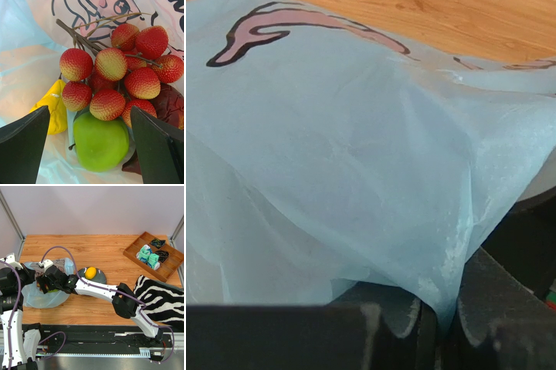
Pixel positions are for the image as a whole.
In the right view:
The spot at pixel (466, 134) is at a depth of 9.5 cm.
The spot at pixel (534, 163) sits 10.0 cm from the camera.
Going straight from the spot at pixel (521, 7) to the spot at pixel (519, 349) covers 52.5 cm.
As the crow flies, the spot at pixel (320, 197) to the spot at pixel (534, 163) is 4.4 cm.
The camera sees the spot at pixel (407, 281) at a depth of 9.0 cm.
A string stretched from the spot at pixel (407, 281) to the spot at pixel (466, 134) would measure 3.0 cm.
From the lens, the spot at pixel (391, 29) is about 45.4 cm away.
